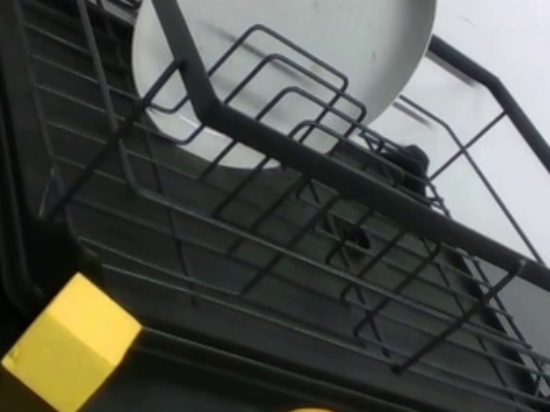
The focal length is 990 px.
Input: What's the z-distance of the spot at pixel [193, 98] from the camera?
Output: ~39.1 centimeters
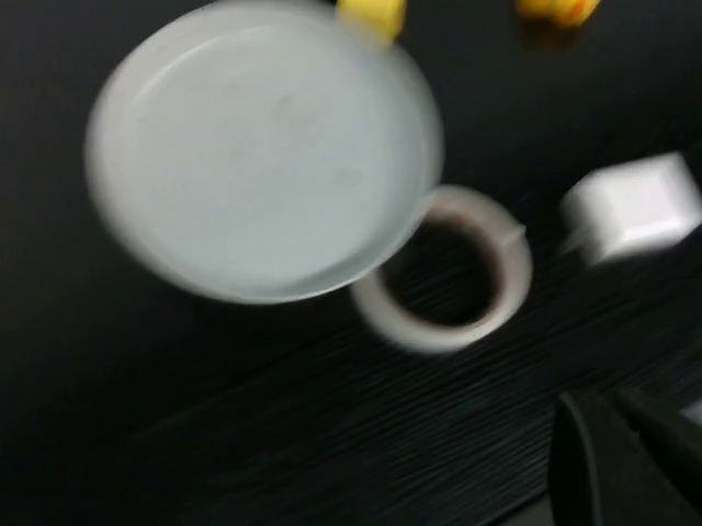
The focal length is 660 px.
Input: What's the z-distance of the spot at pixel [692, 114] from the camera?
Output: ~43.0 centimeters
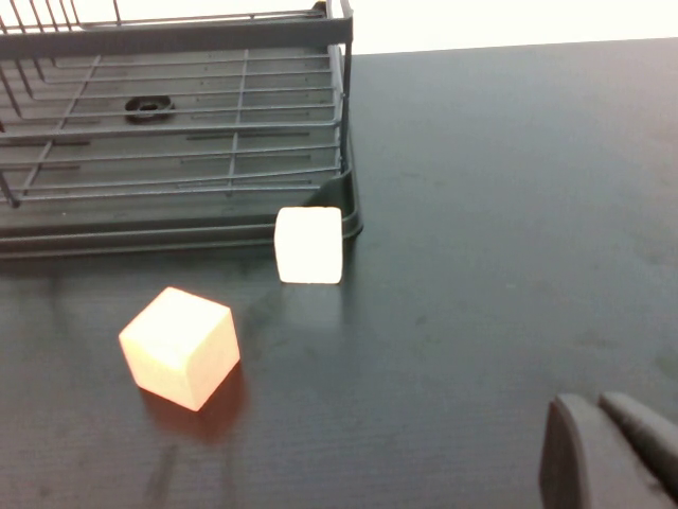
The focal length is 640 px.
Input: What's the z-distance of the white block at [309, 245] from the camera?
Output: ~37.3 centimeters
